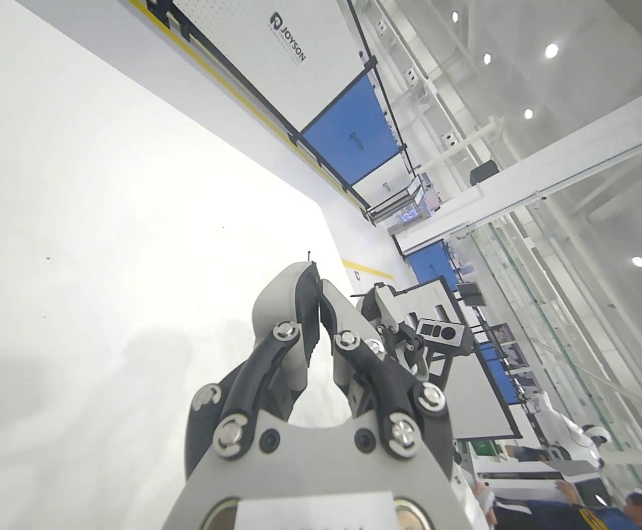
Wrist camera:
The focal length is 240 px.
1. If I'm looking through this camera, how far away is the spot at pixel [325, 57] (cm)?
It's about 185.1 centimetres away.
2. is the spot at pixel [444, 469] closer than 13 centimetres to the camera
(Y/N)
Y.
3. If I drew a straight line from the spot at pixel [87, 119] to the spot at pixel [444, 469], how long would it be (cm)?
That's roughly 42.9 centimetres.
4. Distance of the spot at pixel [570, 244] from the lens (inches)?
About 139.1 inches.
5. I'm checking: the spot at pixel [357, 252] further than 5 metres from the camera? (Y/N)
N.
